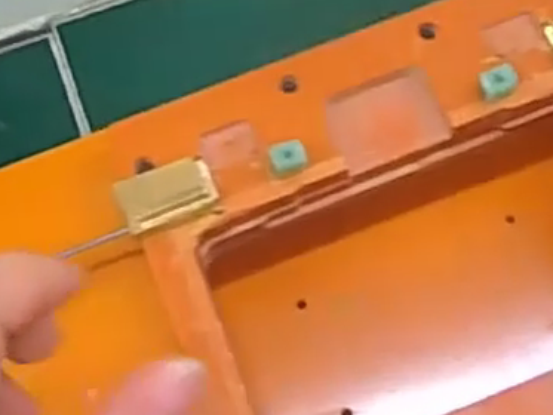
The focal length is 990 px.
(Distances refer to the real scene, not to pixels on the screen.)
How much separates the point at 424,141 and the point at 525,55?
0.048 metres

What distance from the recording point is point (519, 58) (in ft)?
1.178

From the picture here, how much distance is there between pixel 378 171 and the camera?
0.364m

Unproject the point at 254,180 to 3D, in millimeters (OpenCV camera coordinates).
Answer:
(-8, -10, 352)

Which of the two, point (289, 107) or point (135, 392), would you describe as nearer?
point (135, 392)

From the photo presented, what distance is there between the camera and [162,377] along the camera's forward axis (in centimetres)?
20.9

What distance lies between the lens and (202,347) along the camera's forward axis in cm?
33.6

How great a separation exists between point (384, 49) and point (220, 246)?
9.5 cm

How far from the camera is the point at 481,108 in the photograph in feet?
1.175

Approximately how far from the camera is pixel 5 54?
48.2 cm

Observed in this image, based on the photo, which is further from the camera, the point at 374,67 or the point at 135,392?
the point at 374,67

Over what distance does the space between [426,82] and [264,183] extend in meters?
0.071

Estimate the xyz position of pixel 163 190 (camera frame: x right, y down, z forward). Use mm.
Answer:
(-39, -6, 344)

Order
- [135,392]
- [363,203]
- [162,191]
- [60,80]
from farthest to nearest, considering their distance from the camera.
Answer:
[60,80]
[363,203]
[162,191]
[135,392]

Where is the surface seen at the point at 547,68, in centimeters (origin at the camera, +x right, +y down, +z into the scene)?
(9.9, -5.0, 35.7)

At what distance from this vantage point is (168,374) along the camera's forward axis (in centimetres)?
21.0

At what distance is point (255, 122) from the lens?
361mm

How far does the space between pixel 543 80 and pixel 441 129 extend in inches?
1.61

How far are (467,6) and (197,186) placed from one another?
0.400ft

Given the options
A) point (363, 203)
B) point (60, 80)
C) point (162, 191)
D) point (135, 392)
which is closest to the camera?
point (135, 392)

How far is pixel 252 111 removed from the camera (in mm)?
363

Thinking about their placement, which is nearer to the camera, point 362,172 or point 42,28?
point 362,172

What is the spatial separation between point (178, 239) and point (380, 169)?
78 millimetres
